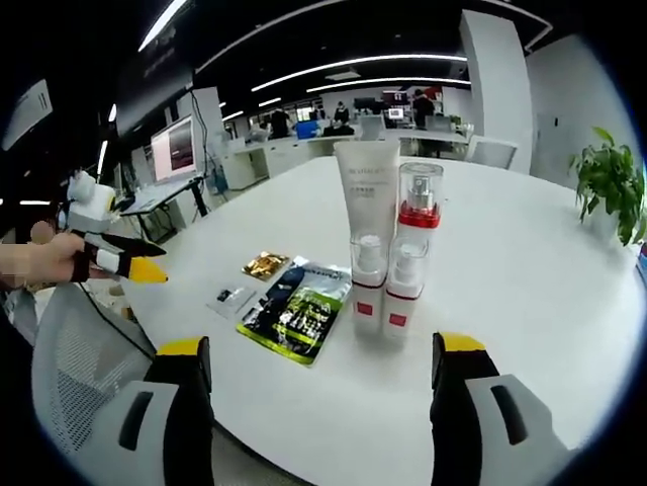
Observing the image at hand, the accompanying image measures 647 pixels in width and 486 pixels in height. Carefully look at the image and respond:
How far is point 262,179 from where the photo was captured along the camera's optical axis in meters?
3.760

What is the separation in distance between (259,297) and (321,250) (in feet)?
0.453

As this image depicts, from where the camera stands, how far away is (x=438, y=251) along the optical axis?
320 mm

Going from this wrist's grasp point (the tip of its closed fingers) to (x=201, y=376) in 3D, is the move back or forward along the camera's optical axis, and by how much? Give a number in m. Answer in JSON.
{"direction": "back", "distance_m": 0.057}

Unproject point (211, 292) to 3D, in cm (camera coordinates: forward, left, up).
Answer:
(32.1, 18.2, -8.1)

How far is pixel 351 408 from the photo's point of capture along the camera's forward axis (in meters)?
0.152

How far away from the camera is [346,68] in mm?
3873

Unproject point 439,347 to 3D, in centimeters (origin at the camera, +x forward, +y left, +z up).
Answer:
(8.4, -5.8, -5.0)

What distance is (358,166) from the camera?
0.183 m

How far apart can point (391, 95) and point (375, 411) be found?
212.14 inches

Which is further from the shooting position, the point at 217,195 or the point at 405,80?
the point at 405,80

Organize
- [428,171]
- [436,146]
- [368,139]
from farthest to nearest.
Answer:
[436,146]
[368,139]
[428,171]

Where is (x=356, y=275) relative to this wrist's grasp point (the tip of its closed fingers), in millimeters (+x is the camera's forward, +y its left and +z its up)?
(48, -19, 29)

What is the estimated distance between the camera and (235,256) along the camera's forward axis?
40.6 cm

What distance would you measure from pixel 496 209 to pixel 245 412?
25.15 inches

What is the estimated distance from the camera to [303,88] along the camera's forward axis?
14.882 ft

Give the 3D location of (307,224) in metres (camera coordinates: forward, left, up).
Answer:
(0.472, 0.028, 0.044)

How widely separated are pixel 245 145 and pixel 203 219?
11.176 ft

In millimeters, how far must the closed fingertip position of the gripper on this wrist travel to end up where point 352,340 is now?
107

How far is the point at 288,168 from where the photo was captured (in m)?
2.815

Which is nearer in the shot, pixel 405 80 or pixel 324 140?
pixel 324 140

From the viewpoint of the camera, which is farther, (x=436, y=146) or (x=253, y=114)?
(x=253, y=114)

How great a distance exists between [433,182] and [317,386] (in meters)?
0.213

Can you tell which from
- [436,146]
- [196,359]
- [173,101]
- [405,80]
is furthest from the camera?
[405,80]

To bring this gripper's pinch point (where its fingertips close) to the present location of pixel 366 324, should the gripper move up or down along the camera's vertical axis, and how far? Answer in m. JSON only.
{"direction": "down", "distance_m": 0.025}

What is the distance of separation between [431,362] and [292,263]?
0.258 metres

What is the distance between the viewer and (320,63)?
3500 mm
